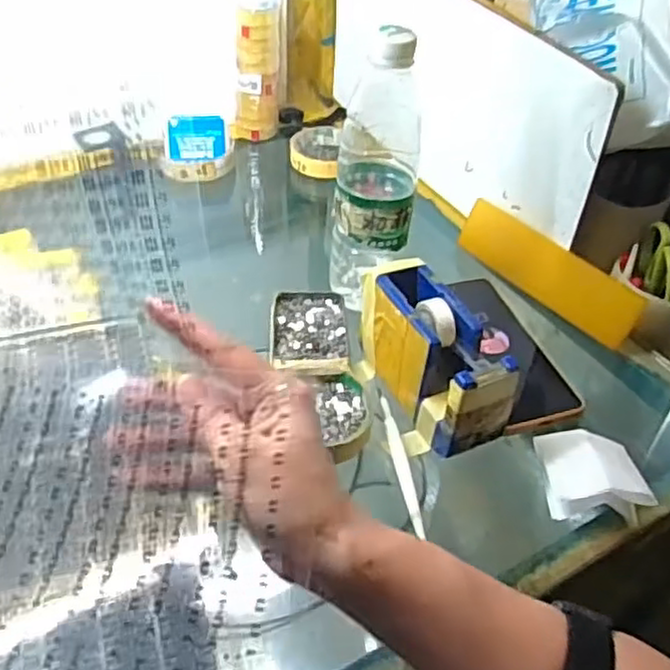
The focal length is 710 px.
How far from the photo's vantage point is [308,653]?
21.54 inches

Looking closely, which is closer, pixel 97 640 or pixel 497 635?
pixel 497 635

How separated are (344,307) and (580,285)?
8.15 inches

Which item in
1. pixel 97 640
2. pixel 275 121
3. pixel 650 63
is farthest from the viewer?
pixel 275 121

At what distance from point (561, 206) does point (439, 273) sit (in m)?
0.184

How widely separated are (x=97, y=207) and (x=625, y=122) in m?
0.438

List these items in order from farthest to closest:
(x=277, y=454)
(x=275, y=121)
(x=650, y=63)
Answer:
(x=275, y=121) > (x=650, y=63) > (x=277, y=454)

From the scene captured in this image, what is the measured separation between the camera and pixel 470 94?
0.671 meters

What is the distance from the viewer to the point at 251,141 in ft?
2.803

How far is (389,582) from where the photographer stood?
30.8 centimetres

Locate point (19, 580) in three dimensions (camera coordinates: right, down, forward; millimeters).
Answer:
(-177, 138, 402)

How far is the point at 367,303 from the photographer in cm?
53.7

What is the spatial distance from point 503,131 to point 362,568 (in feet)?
1.536

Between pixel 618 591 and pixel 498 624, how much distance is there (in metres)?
0.481

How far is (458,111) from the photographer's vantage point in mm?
695

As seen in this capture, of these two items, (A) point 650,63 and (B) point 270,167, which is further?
(B) point 270,167

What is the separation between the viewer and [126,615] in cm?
39.5

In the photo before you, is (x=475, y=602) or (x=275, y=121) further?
(x=275, y=121)

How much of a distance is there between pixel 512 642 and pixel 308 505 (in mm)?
106

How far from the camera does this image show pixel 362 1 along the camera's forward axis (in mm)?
784

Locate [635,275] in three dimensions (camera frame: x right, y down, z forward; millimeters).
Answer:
(271, -54, 644)

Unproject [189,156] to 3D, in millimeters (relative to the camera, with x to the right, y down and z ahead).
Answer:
(-158, -193, 774)

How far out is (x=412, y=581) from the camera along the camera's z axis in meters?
0.308
